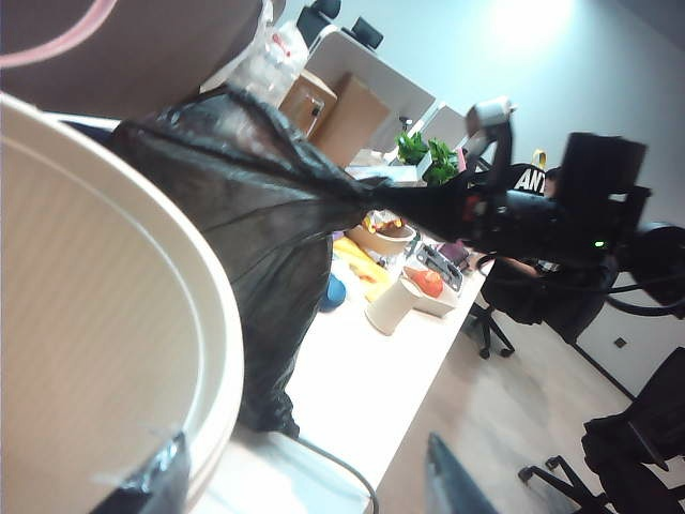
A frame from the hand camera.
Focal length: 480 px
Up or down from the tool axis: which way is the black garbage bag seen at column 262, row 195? It's down.
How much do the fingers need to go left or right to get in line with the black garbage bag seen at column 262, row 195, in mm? I'd say 70mm left.
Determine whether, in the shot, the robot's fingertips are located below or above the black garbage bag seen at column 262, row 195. In the shot, the robot's fingertips are below the black garbage bag seen at column 262, row 195.
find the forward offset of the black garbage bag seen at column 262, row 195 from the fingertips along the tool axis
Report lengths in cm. Around 32.4cm to go.
